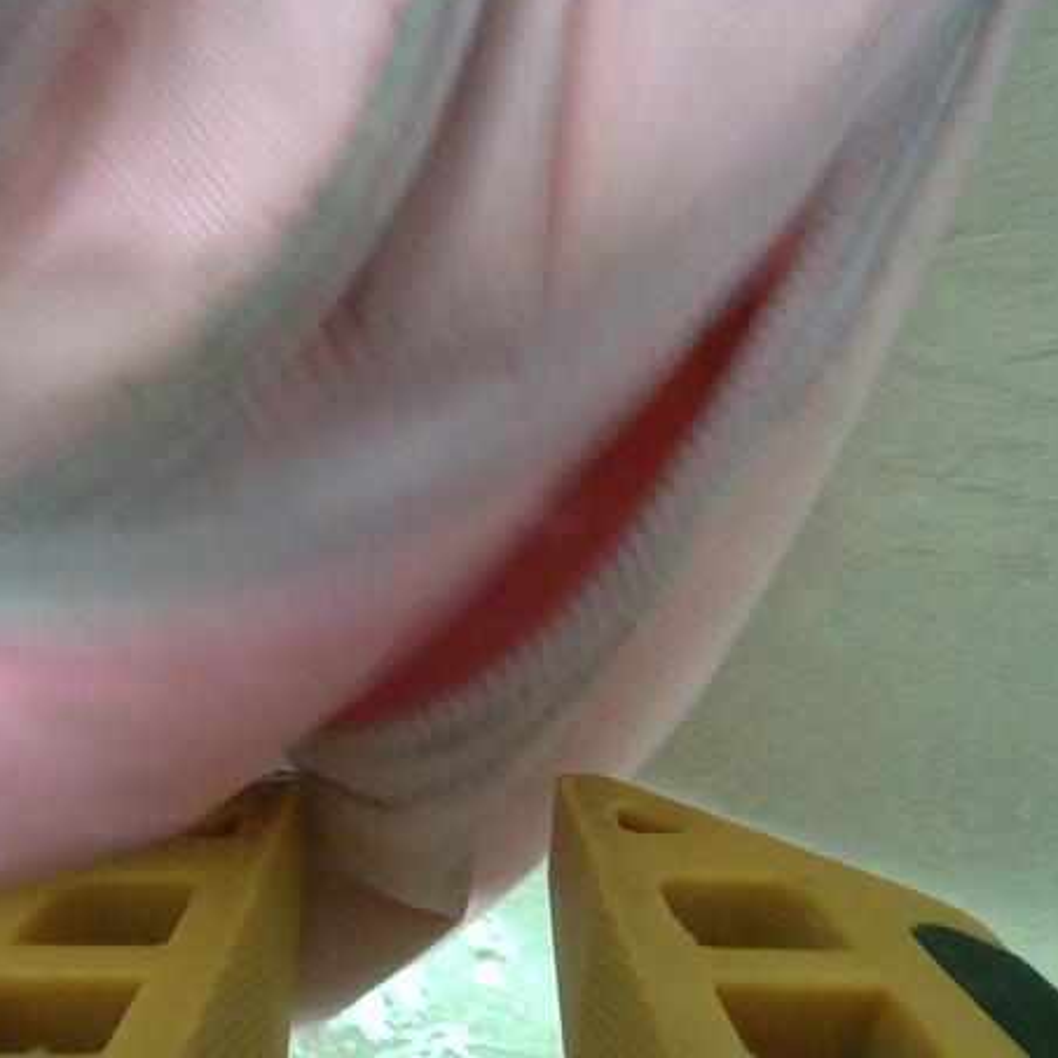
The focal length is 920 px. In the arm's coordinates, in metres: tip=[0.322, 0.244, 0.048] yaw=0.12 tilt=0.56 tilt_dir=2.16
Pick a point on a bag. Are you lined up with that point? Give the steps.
Bag: at (246, 356)
Where the gripper would land: (432, 823)
Error right in the picture ≈ -0.009 m
Error up in the picture ≈ 0.044 m
Picture right, in the arm's axes = (cos(yaw), sin(yaw)) = (cos(0.12), sin(0.12)) = (0.993, 0.120)
Picture up, in the arm's axes = (-sin(yaw), cos(yaw)) = (-0.120, 0.993)
Move = error right · picture right + error up · picture up = -0.009 · (0.993, 0.120) + 0.044 · (-0.120, 0.993) = (-0.014, 0.043) m
New position = tip + move = (0.322, 0.244) + (-0.014, 0.043) = (0.308, 0.287) m
Length of the move = √((-0.014)² + 0.043²) = 0.045 m
Lined up (within 0.02 m)? 0.045 ≥ 0.02, so no
